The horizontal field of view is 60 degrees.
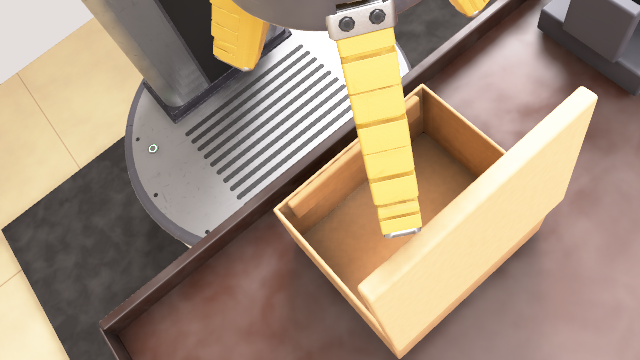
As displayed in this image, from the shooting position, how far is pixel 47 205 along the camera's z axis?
1.350 meters

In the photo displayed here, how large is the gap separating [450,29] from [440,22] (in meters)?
0.033

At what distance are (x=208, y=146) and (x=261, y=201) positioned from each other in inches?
24.56

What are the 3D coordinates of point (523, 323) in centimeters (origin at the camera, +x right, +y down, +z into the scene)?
(14.1, 9.9, 38.7)

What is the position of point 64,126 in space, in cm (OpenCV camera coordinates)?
(-66.9, -14.0, 146.4)

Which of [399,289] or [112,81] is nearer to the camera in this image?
[399,289]

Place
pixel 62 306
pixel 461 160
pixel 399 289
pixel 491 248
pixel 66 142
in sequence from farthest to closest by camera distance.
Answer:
pixel 66 142
pixel 62 306
pixel 461 160
pixel 491 248
pixel 399 289

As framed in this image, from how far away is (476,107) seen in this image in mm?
462

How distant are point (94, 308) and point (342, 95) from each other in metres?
0.713

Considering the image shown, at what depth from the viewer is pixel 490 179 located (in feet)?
0.806

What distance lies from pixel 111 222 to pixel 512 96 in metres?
1.070

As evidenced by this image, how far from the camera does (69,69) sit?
5.062 ft

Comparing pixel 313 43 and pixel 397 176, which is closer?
pixel 397 176

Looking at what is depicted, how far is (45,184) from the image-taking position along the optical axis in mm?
1399

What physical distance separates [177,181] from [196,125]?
11.7 cm

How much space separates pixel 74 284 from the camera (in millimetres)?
1250

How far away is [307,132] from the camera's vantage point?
1011mm

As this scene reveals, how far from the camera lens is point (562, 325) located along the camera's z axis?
382 mm

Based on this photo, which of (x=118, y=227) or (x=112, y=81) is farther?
(x=112, y=81)

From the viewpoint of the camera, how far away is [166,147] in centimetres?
105.4

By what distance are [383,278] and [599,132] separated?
285mm

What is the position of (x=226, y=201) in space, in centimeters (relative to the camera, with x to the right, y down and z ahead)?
(-16.5, 3.8, 98.4)

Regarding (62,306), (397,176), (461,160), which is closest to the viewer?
(397,176)
